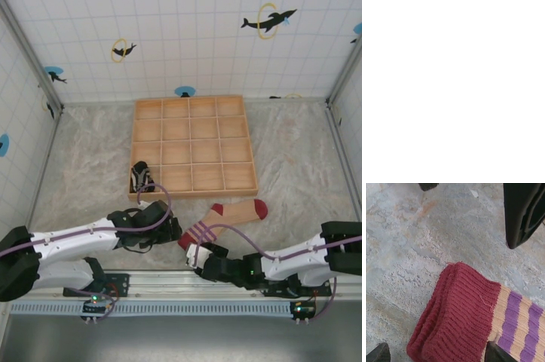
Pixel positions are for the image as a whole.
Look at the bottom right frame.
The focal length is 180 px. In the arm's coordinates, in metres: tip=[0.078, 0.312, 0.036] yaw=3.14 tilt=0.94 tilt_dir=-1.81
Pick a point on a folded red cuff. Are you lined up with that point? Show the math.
Folded red cuff: at (462, 320)
Where the gripper would land if lowered straight down: (431, 354)
Gap right in the image ≈ 0.021 m
Gap up in the image ≈ 0.021 m
Image right, in the arm's axes = (cos(yaw), sin(yaw)) = (cos(3.14), sin(3.14)) = (-1.000, 0.002)
Image up, in the arm's axes = (-sin(yaw), cos(yaw)) = (-0.002, -1.000)
Move = gap right * image right + gap up * image up = 0.021 * (-1.000, 0.002) + 0.021 * (-0.002, -1.000) = (-0.021, -0.021) m
Goal = tip + move = (0.078, 0.312) + (-0.021, -0.021) = (0.057, 0.291) m
Length of the move = sqrt((-0.021)^2 + (-0.021)^2) = 0.030 m
Lined up (within 0.02 m)? 0.030 >= 0.02, so no
